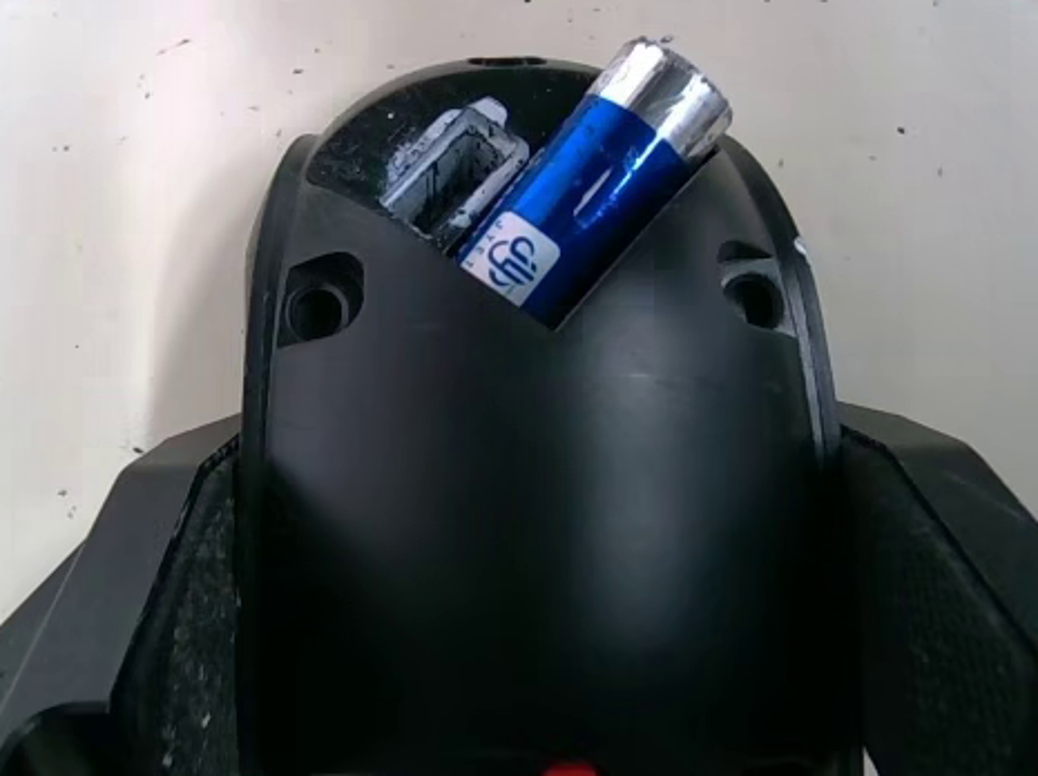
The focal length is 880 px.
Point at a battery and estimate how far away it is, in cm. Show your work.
Location: (650, 119)
Edge pixels: (508, 297), (693, 66)
Size in the image = √((693 − 508)² + (297 − 66)²) = 296 px
Actual size ≈ 3.0 cm
Distance from the camera = focal length × actual size ÷ size in the image = 880 × 3.0 ÷ 296 = 8.9 cm
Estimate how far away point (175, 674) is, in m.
0.06
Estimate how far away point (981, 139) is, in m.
0.12
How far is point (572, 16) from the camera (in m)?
0.12
